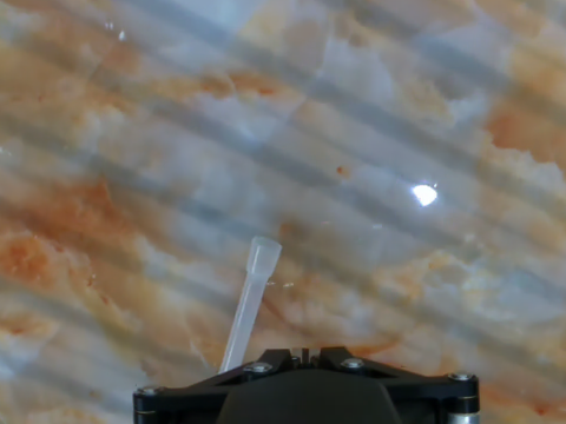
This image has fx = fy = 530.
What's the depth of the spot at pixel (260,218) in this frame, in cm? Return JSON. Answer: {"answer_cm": 27.4}
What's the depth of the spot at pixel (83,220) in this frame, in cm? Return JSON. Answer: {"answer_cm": 27.7}
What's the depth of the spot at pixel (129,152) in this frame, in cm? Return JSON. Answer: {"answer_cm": 26.8}
